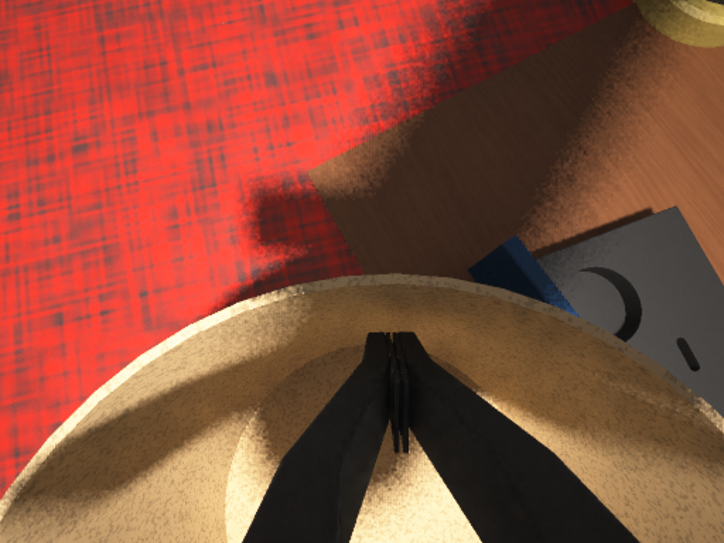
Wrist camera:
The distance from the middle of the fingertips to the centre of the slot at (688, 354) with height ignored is 15.6 centimetres.
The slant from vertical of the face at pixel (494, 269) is 0°.
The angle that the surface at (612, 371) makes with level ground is 90°.
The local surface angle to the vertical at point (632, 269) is 90°.
